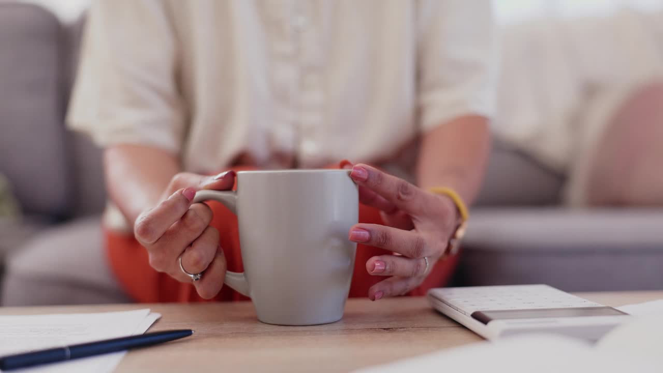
Q1. What distance is the calculator at (525,311) from the camera at? Answer in millimetres.
A1. 494 mm

Q2. Depth to the white ceramic mug at (293,241), please. Answer in millimetres.
A2. 497 mm

Q3. From the camera's point of view, is the calculator keypad at (509,298) or the gold bracelet at (463,217) farther away?
A3. the gold bracelet

Q4. The spot at (489,242) and the spot at (127,71): which one is nearer to the camera?
A4. the spot at (127,71)

